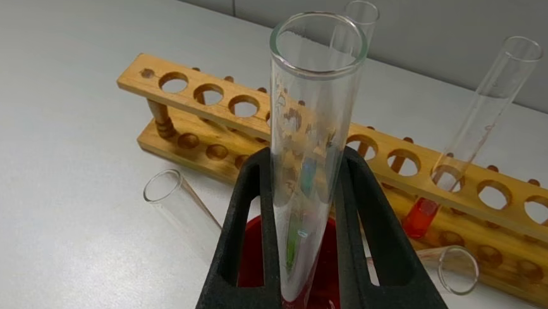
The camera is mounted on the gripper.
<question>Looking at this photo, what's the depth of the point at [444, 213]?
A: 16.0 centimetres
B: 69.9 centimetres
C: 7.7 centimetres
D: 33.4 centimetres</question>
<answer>D: 33.4 centimetres</answer>
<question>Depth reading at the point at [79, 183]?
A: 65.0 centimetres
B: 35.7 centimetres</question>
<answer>B: 35.7 centimetres</answer>
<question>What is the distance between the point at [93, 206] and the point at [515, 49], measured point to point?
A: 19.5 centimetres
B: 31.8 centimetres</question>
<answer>B: 31.8 centimetres</answer>
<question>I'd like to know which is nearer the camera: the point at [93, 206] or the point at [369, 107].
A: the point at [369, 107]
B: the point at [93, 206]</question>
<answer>B: the point at [93, 206]</answer>
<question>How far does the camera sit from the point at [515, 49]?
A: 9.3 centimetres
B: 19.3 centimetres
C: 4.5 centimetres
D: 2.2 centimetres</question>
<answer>B: 19.3 centimetres</answer>
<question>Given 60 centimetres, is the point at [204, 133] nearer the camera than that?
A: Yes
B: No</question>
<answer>A: Yes</answer>
